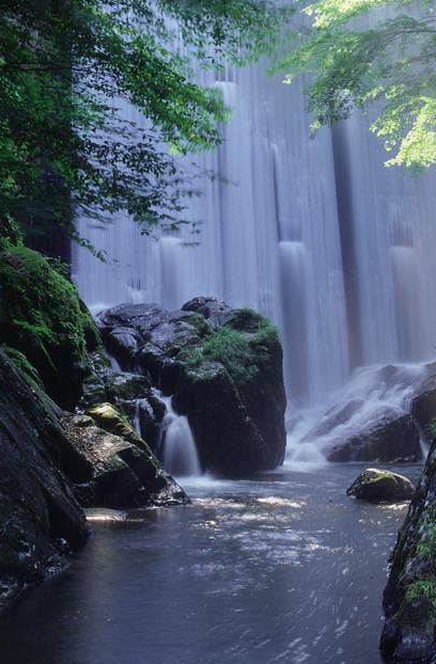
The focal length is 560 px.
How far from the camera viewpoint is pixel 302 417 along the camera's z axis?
2650cm

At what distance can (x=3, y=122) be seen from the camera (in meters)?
5.55

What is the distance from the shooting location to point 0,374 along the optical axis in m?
6.36

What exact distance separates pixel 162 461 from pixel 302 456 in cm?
687

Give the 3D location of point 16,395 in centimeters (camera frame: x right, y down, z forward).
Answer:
(-241, 76, 670)

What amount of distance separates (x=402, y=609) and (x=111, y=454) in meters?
6.16

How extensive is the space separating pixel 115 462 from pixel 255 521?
2.38 meters

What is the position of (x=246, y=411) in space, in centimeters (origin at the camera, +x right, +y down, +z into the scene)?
(82, 231, 1628)

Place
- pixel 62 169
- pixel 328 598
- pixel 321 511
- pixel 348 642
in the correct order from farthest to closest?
pixel 321 511
pixel 62 169
pixel 328 598
pixel 348 642

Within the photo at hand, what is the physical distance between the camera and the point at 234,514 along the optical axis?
30.0 feet

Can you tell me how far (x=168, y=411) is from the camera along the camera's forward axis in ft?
49.6

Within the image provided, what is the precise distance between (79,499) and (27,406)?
85.4 inches

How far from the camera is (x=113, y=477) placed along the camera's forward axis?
8.90 metres

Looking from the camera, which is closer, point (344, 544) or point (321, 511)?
point (344, 544)

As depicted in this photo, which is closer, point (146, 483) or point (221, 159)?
point (146, 483)

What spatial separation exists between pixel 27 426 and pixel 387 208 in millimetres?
35165

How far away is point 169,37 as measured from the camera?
653 centimetres

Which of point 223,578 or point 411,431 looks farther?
point 411,431

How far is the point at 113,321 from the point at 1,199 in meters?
14.4

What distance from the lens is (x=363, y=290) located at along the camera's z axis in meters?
35.3

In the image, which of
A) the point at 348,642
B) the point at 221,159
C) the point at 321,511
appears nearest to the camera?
the point at 348,642

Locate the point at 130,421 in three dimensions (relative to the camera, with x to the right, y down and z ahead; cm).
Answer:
(-212, 217, 1363)

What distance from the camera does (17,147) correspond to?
5.93 meters
